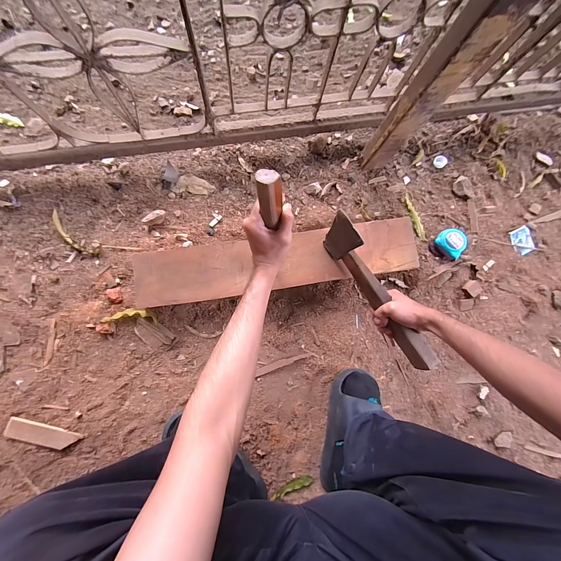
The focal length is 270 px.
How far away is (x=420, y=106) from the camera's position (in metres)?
0.466

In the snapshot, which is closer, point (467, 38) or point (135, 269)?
point (467, 38)

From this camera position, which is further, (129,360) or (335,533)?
(129,360)

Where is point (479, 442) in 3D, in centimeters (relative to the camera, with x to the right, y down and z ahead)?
(46.4, 38.0, 64.2)

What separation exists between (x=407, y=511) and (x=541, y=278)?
691mm

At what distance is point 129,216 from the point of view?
0.639 m

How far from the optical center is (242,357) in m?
0.366

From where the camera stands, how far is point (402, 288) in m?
0.651

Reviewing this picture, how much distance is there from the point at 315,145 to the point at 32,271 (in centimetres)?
70.4

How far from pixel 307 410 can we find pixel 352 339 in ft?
0.613

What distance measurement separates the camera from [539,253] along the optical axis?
0.712 metres

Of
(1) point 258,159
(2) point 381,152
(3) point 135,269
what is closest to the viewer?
(3) point 135,269

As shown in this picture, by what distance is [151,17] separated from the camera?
0.747 meters

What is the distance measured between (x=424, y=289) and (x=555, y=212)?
0.432 metres

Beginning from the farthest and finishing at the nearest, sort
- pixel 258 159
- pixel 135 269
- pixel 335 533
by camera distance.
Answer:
1. pixel 258 159
2. pixel 135 269
3. pixel 335 533

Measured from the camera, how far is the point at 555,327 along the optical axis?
0.692 m

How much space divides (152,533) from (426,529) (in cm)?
29.4

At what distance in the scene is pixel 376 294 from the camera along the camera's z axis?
536 millimetres

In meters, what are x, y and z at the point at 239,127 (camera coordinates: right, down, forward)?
(-0.092, -0.340, 0.612)

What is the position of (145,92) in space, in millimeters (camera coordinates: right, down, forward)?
(-360, -501, 733)

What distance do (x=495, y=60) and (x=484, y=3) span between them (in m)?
0.322

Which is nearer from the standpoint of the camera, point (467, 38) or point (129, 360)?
point (467, 38)

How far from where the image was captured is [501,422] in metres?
0.646
